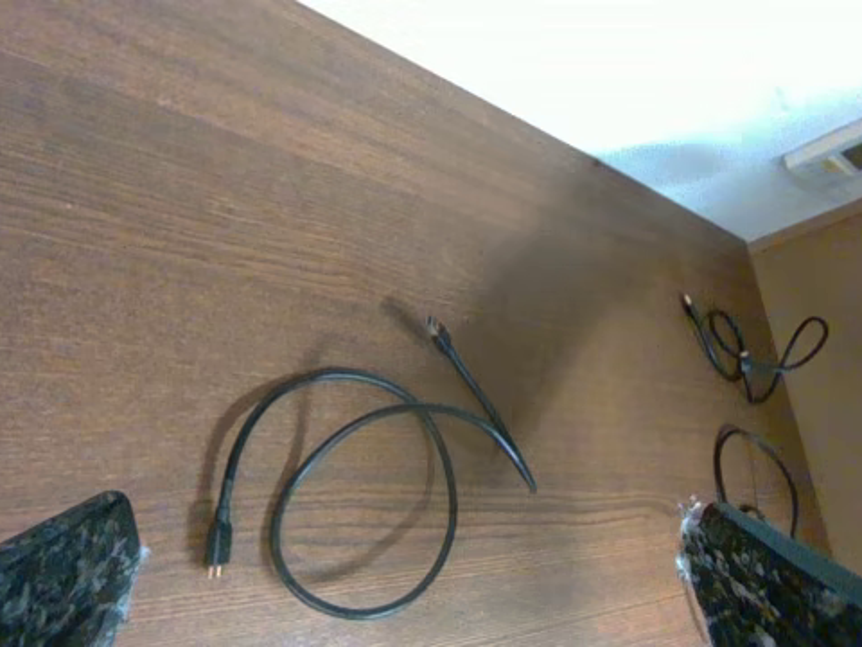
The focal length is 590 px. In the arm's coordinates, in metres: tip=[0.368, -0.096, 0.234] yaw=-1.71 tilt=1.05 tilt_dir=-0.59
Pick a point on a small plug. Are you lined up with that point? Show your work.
Small plug: pixel (219, 538)
Where the gripper would land if it went straight down: (104, 567)
Error right in the picture ≈ 0.052 m
Error up in the picture ≈ 0.016 m
Picture right, in the arm's axes = (cos(yaw), sin(yaw)) = (cos(-1.71), sin(-1.71)) = (-0.139, -0.990)
Picture up, in the arm's axes = (-sin(yaw), cos(yaw)) = (0.990, -0.139)
Move = error right × picture right + error up × picture up = 0.052 × (-0.139, -0.990) + 0.016 × (0.990, -0.139) = (0.009, -0.054) m
Target = tip + move = (0.368, -0.096) + (0.009, -0.054) = (0.377, -0.150) m
Distance to move = √(0.009² + (-0.054)²) = 0.055 m
Lined up (within 0.02 m)? 0.055 ≥ 0.02, so no
